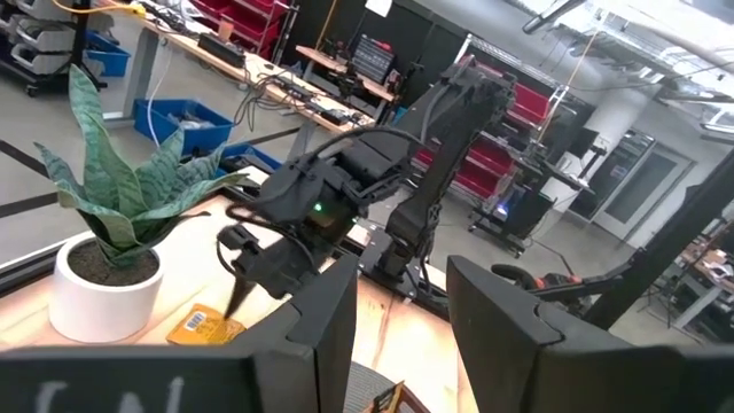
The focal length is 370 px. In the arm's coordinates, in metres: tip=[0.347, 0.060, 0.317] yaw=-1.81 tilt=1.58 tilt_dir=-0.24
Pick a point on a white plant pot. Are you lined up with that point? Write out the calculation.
White plant pot: pixel (98, 313)
Going straight down, the gripper lands: below the picture
Gap right in the picture ≈ -0.172 m
Gap up in the picture ≈ 0.205 m
Picture right, in the arm's axes = (cos(yaw), sin(yaw)) = (cos(-1.81), sin(-1.81)) = (-0.237, -0.972)
Picture up, in the arm's axes = (-sin(yaw), cos(yaw)) = (0.972, -0.237)
Move = gap right × picture right + gap up × picture up = -0.172 × (-0.237, -0.972) + 0.205 × (0.972, -0.237) = (0.240, 0.119) m
Target = tip + move = (0.347, 0.060) + (0.240, 0.119) = (0.587, 0.179) m
Length of the move = √(0.240² + 0.119²) = 0.268 m
Lined up (within 0.02 m)? 0.268 ≥ 0.02, so no
